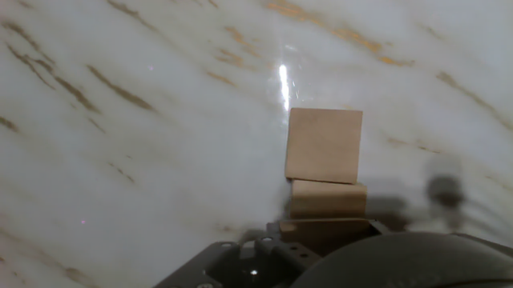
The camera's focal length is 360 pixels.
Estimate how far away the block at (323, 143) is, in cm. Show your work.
True size ≈ 4.7 cm
Edges: (320, 180), (326, 110)
Size in pixels = √((326 - 320)² + (180 - 110)²) = 70 px
Distance = focal length · true size / size in pixels = 360 · 4.7 / 70 = 24.2 cm
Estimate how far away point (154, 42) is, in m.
0.30
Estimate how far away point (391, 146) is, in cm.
28.9
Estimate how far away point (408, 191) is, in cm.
28.8
